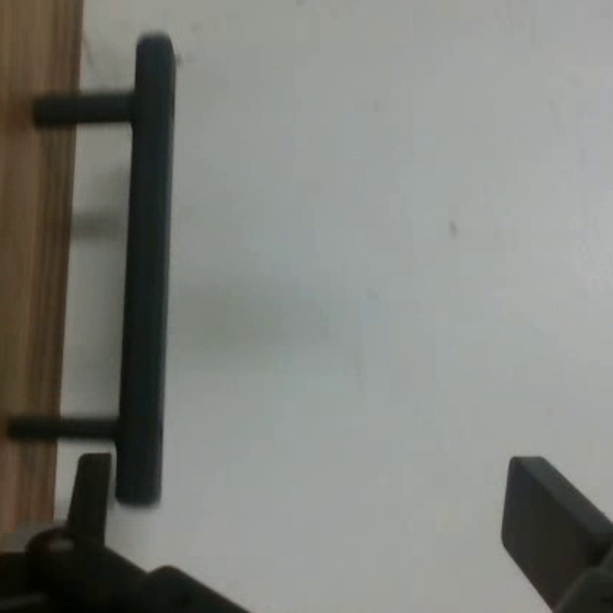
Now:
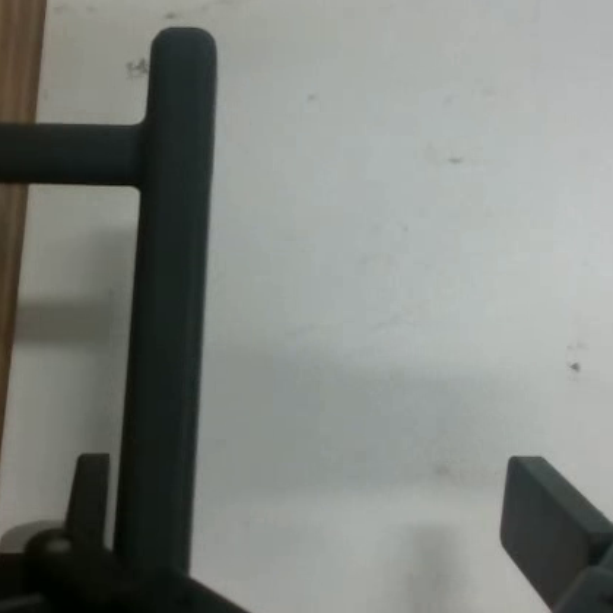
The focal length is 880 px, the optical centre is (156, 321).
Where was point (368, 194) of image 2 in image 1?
[289, 138]
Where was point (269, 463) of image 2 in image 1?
[230, 304]
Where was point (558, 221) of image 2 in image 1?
[405, 147]
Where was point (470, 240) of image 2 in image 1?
[352, 162]
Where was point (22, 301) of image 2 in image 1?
[74, 214]
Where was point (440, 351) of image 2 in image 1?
[333, 230]
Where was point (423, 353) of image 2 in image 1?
[324, 232]
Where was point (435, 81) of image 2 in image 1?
[330, 65]
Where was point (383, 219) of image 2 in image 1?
[298, 153]
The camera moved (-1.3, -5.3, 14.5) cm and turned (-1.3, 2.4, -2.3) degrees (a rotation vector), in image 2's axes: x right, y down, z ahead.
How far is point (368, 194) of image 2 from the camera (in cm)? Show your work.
In image 1: (289, 138)
Lens distortion: small
With the camera's turn undone = (289, 138) rotated by (1.3, -2.4, 2.3) degrees = (260, 123)
Parallax in x = 260 - 368 = -108 px
Pixels from centre = 260 - 156 = 104 px
Depth = (focal length * move right - pixels from centre * move ahead) / parallax = (880 * (-1.3) - 104 * 14.5) / (-108) = (-1144 - 1508) / (-108) = -2652 / (-108) = 24.6 cm
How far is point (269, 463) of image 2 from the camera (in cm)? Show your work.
In image 1: (230, 304)
Lens distortion: small
With the camera's turn undone = (230, 304) rotated by (1.3, -2.4, 2.3) degrees = (194, 286)
Parallax in y = 286 - 463 = -177 px
Pixels from centre = 286 - 321 = -35 px
Depth = (focal length * move down - pixels from centre * move ahead) / parallax = (880 * (-5.3) - (-35) * 14.5) / (-177) = (-4664 - (-507.5)) / (-177) = -4156.5 / (-177) = 23.5 cm
